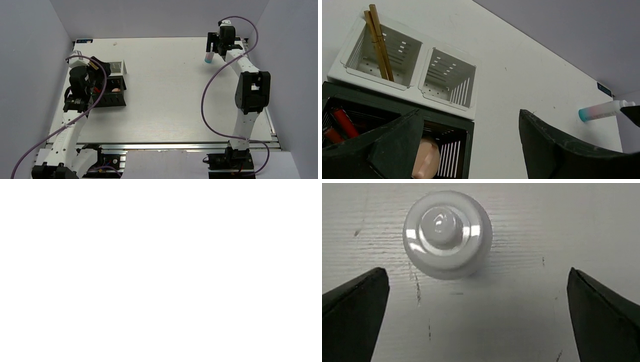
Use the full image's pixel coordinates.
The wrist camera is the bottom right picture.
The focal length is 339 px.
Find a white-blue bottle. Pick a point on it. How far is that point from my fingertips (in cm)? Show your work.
Where the fingertips would meet: pixel (477, 277), depth ≈ 14.9 cm
White-blue bottle: pixel (448, 235), depth ≈ 13.9 cm
Ahead = object depth − fingertip depth = 13.9 − 14.9 = -1.0 cm
Right of the fingertips ≈ -1.1 cm
Down from the fingertips ≈ -1.9 cm
Straight-line distance = √(ahead² + right² + down²) = √((-1.0)² + (-1.1)² + (-1.9)²) = 2.4 cm
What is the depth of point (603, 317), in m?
0.105
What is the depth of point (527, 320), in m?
0.277
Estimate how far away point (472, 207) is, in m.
0.149
